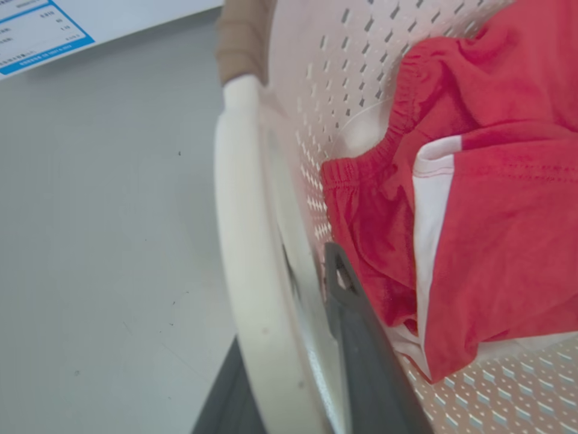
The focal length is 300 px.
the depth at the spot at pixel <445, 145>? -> approximately 13.0cm
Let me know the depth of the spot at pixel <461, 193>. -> approximately 12.2cm
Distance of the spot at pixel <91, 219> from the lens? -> approximately 23.0cm
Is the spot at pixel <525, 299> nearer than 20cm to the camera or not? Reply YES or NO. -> YES
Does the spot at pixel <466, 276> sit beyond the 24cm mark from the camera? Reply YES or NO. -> NO
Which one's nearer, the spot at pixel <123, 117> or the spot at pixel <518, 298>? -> the spot at pixel <518, 298>
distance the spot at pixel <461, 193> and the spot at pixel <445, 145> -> approximately 2.4cm
